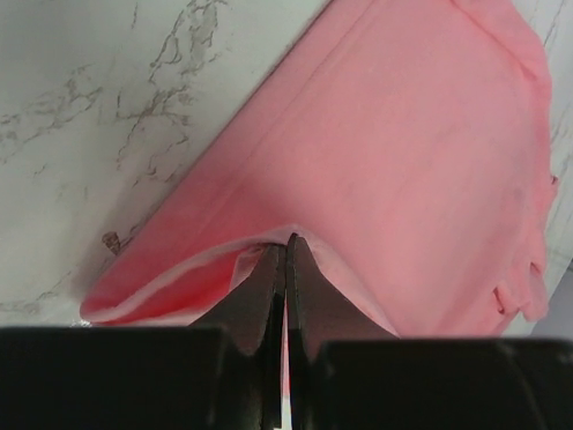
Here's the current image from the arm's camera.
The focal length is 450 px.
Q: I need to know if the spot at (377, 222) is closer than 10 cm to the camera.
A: no
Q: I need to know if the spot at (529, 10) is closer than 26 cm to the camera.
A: no
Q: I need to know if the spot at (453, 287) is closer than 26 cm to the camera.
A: no
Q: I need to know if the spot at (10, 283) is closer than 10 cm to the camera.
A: no
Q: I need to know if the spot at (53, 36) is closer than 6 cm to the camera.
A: no
